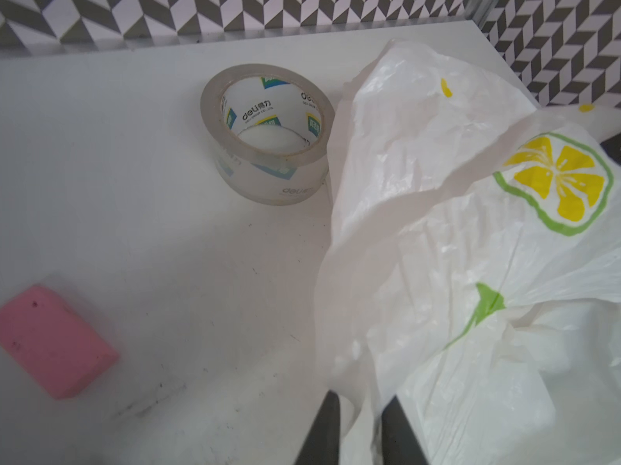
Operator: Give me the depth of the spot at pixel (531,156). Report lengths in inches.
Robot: Estimated at 4.9 in.
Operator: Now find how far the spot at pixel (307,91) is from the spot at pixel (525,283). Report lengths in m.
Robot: I get 0.214 m.
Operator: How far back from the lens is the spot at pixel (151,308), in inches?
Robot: I'd say 7.9 in.
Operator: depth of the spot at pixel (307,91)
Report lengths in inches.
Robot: It's 9.4 in away.
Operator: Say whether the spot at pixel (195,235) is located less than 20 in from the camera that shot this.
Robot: Yes.
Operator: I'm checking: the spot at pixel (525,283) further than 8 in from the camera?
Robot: No.
